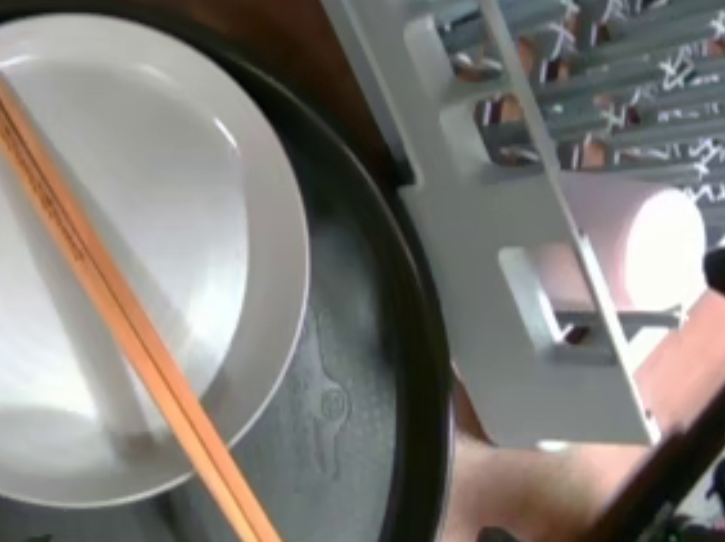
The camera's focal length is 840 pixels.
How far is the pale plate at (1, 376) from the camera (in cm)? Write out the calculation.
Physical span ≈ 18.6 cm
Edges: (73, 16), (73, 504)
Span in pixels = 504 − 16 = 488 px
Depth = focal length × physical span ÷ span in pixels = 840 × 18.6 ÷ 488 = 32.0 cm
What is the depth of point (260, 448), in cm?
38.4
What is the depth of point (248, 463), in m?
0.381
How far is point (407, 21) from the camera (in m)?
0.352
